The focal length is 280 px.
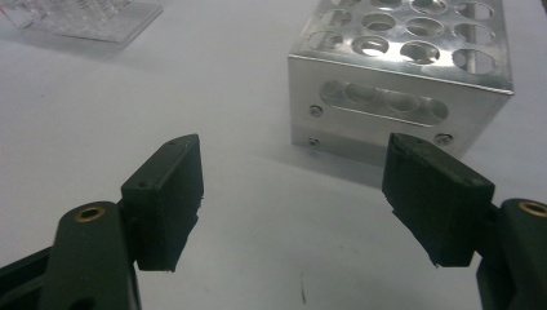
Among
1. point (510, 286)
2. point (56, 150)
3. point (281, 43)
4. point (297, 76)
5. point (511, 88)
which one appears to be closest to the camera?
point (510, 286)

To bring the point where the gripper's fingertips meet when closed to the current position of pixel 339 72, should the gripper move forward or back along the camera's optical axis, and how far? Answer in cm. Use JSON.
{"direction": "forward", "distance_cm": 3.0}

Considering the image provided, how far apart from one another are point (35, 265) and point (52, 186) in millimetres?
171

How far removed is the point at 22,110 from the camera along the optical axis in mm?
249

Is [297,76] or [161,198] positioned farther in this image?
[297,76]

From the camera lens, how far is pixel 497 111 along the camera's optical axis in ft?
0.414

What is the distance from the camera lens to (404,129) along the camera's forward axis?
6.11 inches

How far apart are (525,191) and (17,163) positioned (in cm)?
35.2

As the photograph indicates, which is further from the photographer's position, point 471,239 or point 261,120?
point 261,120

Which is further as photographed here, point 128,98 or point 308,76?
point 128,98

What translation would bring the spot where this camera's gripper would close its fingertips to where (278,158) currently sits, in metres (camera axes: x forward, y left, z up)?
(0.085, 0.005, 0.004)

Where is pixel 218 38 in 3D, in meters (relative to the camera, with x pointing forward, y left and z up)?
(0.294, 0.057, 0.123)

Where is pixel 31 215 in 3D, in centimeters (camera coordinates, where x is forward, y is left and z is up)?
(18.5, 16.1, -4.0)

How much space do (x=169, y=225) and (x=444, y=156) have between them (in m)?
0.080

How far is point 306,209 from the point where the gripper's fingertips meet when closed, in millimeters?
68

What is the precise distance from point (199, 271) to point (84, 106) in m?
0.189

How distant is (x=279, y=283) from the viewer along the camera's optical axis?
0.149 meters

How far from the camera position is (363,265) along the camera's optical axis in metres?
0.151

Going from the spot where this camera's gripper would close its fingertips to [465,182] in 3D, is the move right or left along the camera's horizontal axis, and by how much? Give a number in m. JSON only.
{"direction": "right", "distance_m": 0.039}

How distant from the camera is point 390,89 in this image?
0.138 m

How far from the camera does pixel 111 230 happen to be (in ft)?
0.202

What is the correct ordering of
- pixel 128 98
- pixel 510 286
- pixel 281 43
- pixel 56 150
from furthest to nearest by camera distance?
pixel 281 43 > pixel 128 98 > pixel 56 150 > pixel 510 286

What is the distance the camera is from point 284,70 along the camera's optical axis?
0.253m

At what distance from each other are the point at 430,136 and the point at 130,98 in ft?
0.773

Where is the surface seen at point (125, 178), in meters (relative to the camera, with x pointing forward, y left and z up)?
(0.197, 0.104, -0.017)

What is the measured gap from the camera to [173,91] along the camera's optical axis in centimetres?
24.9

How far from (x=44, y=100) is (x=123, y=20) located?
0.381ft
